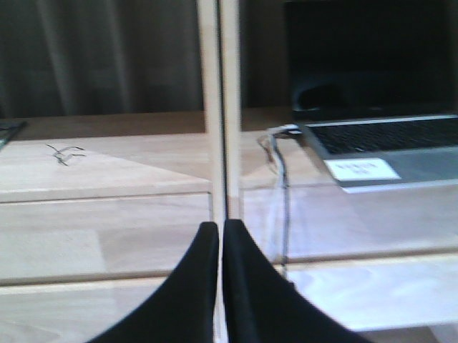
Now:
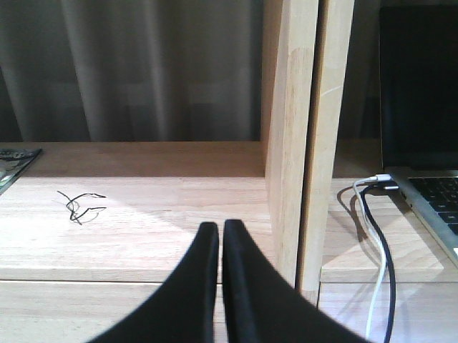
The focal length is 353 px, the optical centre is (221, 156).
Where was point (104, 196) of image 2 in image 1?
[83, 149]
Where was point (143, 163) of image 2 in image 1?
[112, 128]
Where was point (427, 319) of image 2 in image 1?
[315, 213]
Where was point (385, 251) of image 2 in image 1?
[283, 167]
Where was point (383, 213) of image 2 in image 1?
[289, 148]
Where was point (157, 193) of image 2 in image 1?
[124, 145]
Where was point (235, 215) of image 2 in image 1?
[184, 154]
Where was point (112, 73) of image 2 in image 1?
[82, 60]
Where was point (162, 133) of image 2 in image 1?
[127, 109]
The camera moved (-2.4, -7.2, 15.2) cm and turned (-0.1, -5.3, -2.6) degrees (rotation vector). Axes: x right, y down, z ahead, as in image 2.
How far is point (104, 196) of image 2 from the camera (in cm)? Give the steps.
Match in image 1: (83, 149)
Lens distortion: small
With the camera's turn undone = (83, 149) rotated by (0.1, 5.3, 2.6) degrees = (120, 143)
Disparity in y = 143 - 196 = -53 px
Pixels from centre = 143 - 156 = -13 px
Depth = (focal length * move down - pixels from centre * move ahead) / disparity = (353 * (-7.2) - (-13) * 15.2) / (-53) = (-2541.6 - (-197.6)) / (-53) = -2344 / (-53) = 44.2 cm
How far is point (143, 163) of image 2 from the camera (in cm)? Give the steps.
Match in image 1: (112, 128)
Lens distortion: small
With the camera's turn undone = (112, 128) rotated by (0.1, 5.3, 2.6) degrees = (148, 124)
Disparity in y = 124 - 163 = -39 px
Pixels from centre = 124 - 156 = -32 px
Depth = (focal length * move down - pixels from centre * move ahead) / disparity = (353 * (-7.2) - (-32) * 15.2) / (-39) = (-2541.6 - (-486.4)) / (-39) = -2055.2 / (-39) = 52.7 cm
